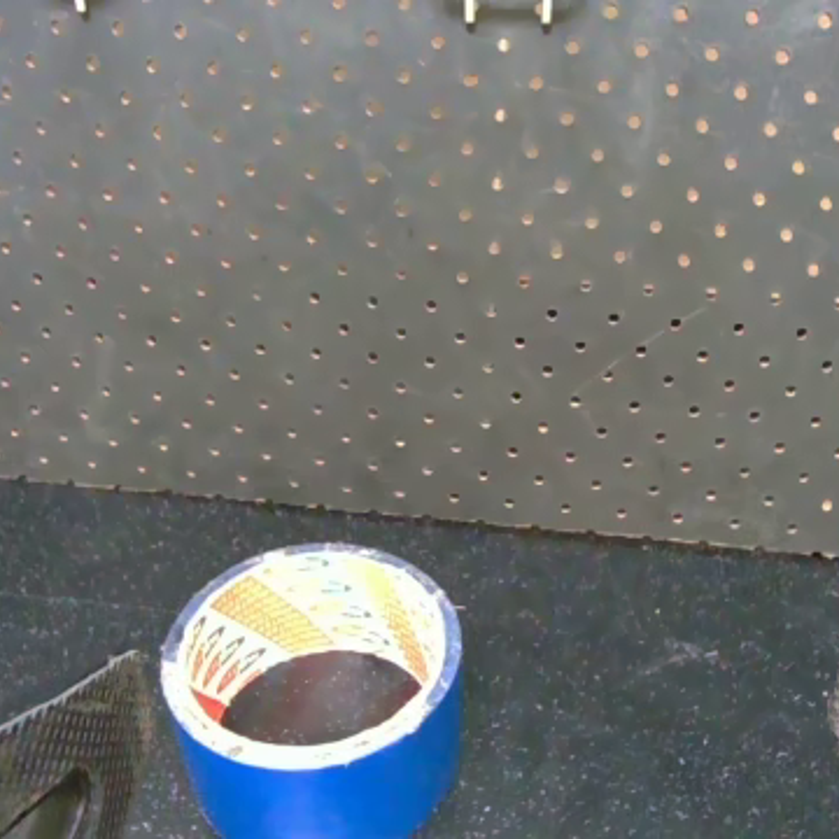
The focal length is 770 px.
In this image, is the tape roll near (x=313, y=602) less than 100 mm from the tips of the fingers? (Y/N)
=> N.
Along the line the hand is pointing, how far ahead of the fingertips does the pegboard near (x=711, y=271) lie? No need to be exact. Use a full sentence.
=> The forward distance from the fingertips along the approach axis to the pegboard near (x=711, y=271) is 9 in.
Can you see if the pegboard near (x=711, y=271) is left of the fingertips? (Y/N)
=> N.
